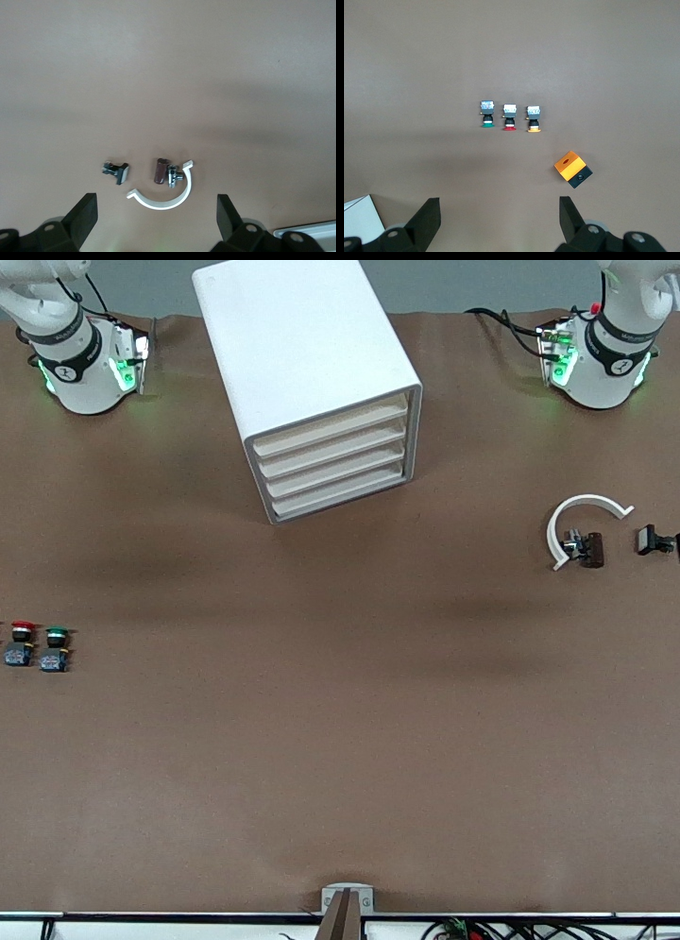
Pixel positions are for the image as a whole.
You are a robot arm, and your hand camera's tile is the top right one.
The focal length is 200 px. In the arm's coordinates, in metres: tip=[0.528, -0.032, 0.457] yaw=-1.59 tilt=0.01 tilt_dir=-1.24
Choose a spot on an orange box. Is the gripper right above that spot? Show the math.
Orange box: at (573, 168)
Spot straight below the gripper: (507, 130)
Offset right in the image ≈ 0.187 m
Offset up in the image ≈ -0.104 m
Image right, in the arm's axes = (cos(yaw), sin(yaw)) = (cos(-1.59), sin(-1.59)) = (-0.019, -1.000)
Image up, in the arm's axes = (-sin(yaw), cos(yaw)) = (1.000, -0.019)
Move = offset right × image right + offset up × image up = 0.187 × (-0.019, -1.000) + (-0.104) × (1.000, -0.019) = (-0.108, -0.185) m
New position = tip + move = (0.528, -0.032) + (-0.108, -0.185) = (0.420, -0.217) m
Distance to move = √((-0.108)² + (-0.185)²) = 0.214 m
Lined up (within 0.02 m)? 0.214 ≥ 0.02, so no
